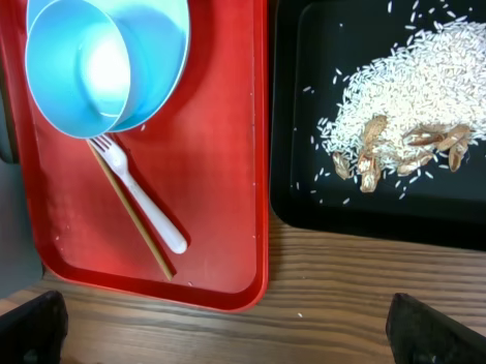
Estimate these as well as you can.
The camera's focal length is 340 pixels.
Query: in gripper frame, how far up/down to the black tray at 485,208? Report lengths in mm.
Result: The gripper's vertical error to the black tray at 485,208, expressed in its own frame, is 51 mm down.
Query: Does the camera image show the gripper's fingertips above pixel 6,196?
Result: No.
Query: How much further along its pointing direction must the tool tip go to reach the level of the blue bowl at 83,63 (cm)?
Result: Around 29.5 cm forward.
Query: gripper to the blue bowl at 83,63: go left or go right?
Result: I'm going with left.
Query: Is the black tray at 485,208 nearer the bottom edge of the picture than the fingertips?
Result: No.
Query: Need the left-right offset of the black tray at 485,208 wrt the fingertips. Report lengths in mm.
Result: I'd say 198 mm right.
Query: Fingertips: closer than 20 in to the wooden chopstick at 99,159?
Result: yes
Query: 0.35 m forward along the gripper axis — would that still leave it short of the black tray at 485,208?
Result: no
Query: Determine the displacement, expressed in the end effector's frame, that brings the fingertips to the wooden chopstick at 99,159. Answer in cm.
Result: You'd move 14.1 cm left, 5.6 cm down and 27.4 cm forward.
